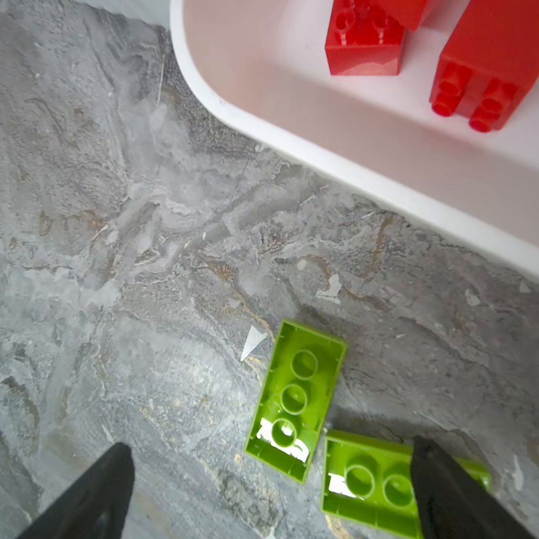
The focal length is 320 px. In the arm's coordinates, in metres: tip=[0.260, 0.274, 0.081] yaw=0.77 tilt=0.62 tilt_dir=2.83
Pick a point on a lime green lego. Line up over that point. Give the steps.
Lime green lego: pixel (307, 358)
Going straight down, the gripper lands at: (314, 405)
Error right in the image ≈ -0.002 m
Error up in the image ≈ 0.020 m
Image right, in the arm's axes = (cos(yaw), sin(yaw)) = (cos(0.77), sin(0.77)) = (0.718, 0.696)
Image up, in the arm's axes = (-sin(yaw), cos(yaw)) = (-0.696, 0.718)
Move = error right × image right + error up × image up = -0.002 × (0.718, 0.696) + 0.020 × (-0.696, 0.718) = (-0.015, 0.013) m
New position = tip + move = (0.260, 0.274) + (-0.015, 0.013) = (0.245, 0.287) m
Length of the move = √((-0.015)² + 0.013²) = 0.01985 m
Already lined up (within 0.02 m)? 0.01985 < 0.02, so yes
